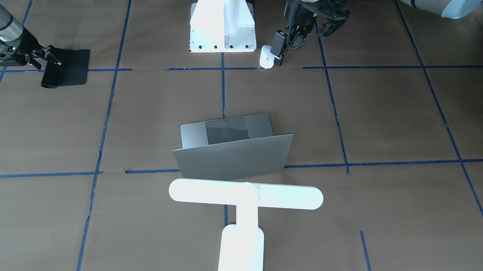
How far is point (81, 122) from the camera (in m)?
0.883
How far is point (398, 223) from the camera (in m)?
0.787
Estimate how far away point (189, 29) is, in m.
1.064
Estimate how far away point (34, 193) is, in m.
0.781
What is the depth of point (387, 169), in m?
0.851
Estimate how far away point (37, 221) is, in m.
0.751
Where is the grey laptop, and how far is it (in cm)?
(242, 147), 66.5 cm
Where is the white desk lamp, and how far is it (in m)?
(242, 245), 0.422 m
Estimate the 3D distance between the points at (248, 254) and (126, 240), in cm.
47.7
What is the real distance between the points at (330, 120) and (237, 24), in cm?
52.8
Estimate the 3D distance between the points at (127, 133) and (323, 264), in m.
0.733
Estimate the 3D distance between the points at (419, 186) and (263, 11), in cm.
90.2
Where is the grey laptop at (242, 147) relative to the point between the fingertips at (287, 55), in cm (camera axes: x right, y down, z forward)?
-12.1, 24.5, -3.3
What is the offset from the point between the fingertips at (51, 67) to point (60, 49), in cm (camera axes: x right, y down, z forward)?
-0.9, -8.4, 6.3
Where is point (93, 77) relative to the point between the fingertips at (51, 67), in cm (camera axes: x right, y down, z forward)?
13.8, 3.2, 2.7
